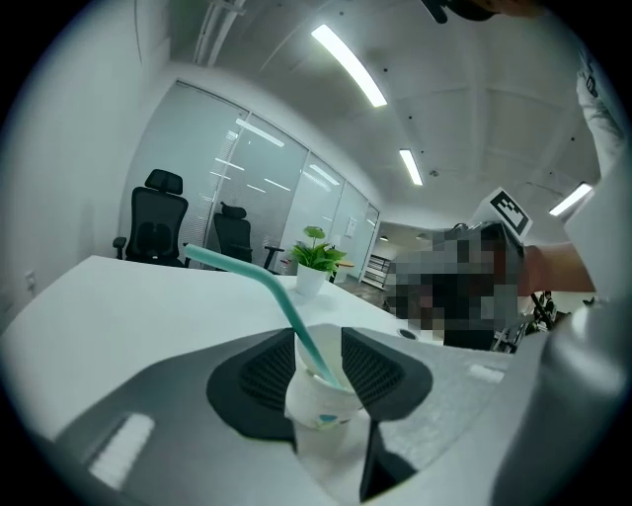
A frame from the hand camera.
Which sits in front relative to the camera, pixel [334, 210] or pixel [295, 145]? pixel [295, 145]
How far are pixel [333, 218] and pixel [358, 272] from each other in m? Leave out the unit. 2.1
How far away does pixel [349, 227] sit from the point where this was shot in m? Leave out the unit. 3.4
